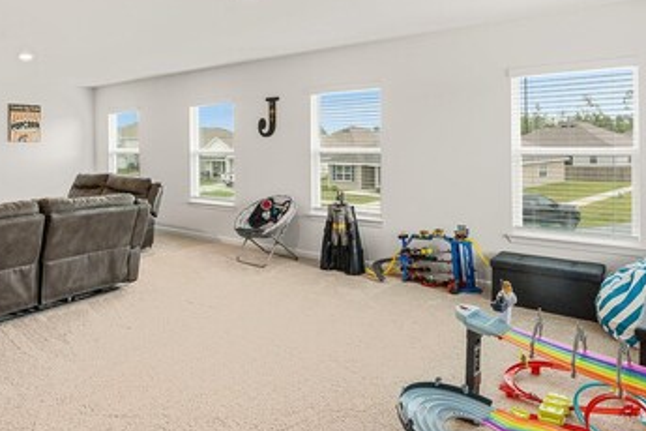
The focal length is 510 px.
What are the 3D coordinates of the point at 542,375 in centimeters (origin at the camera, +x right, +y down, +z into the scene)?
(126, 92, 345)

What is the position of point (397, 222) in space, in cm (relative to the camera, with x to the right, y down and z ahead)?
(76, 4, 572)

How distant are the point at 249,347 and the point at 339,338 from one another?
654 mm

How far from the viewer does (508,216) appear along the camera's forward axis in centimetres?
507

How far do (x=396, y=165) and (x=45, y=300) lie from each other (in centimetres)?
366

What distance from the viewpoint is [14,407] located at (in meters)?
2.60

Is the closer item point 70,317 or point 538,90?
point 70,317

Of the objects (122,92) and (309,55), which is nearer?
(309,55)

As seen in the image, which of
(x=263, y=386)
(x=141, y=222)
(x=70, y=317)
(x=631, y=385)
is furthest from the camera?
(x=141, y=222)

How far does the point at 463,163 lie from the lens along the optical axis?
5212 millimetres

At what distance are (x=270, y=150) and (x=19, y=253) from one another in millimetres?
3499

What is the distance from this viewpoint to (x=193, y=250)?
21.6ft

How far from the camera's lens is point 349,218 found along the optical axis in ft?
18.6

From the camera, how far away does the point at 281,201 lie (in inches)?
252

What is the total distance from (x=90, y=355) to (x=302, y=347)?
140 cm

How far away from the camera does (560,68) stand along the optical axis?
462 cm

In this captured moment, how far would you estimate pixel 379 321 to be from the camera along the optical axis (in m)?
4.19

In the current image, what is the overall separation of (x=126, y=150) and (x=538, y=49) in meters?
6.51

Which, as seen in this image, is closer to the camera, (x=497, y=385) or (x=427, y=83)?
(x=497, y=385)

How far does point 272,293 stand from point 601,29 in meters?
3.57

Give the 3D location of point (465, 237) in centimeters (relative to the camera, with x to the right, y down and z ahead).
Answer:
(128, 17, 511)

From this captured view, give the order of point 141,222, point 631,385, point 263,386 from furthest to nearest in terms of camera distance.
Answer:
point 141,222
point 263,386
point 631,385

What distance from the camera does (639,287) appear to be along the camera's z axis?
3.93 metres
